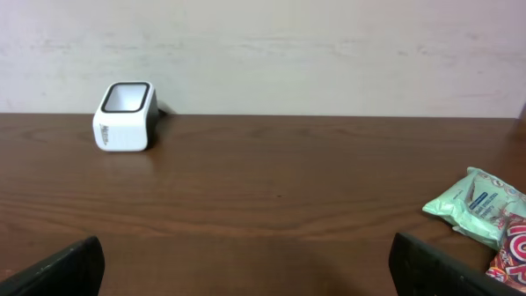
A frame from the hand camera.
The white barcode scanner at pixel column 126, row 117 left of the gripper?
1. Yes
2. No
1.
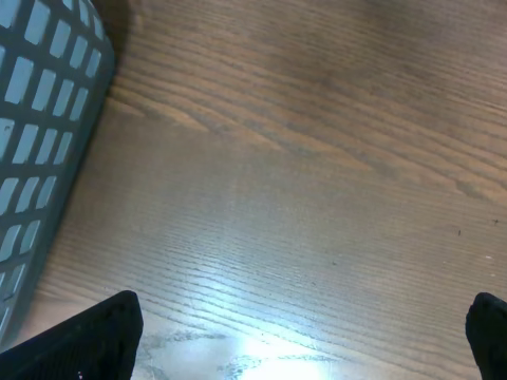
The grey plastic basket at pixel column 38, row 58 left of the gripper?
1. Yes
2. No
1.
